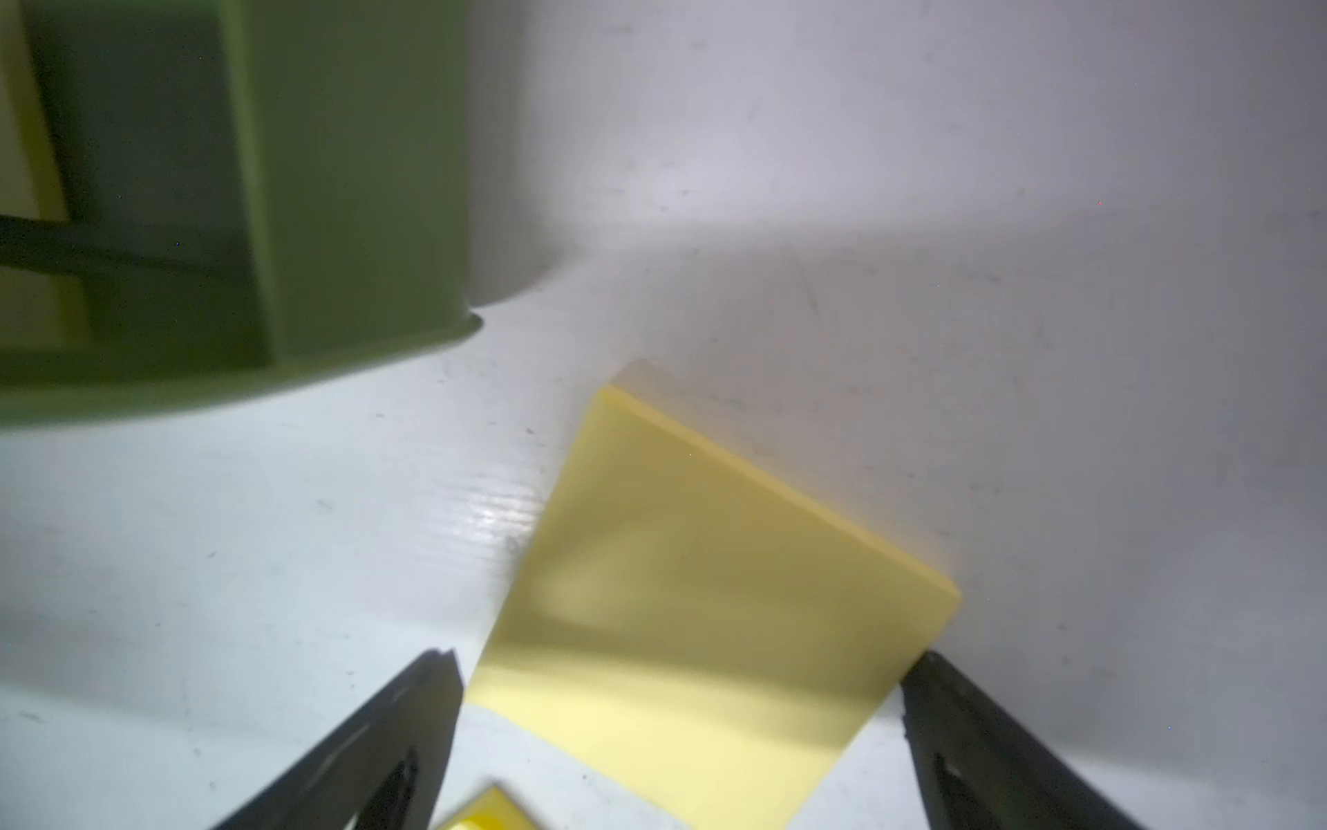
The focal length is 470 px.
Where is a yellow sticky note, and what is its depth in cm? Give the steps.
Location: (712, 629)
Edge pixels: (534, 539), (861, 726)
Apparent size = √((861 − 534)² + (726 − 539)²) = 377 px
True size ≈ 7.6 cm
Depth = focal length × true size / apparent size = 470 × 7.6 / 377 = 9.5 cm
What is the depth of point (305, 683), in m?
0.124
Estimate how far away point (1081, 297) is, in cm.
7.4
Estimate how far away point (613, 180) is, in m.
0.080
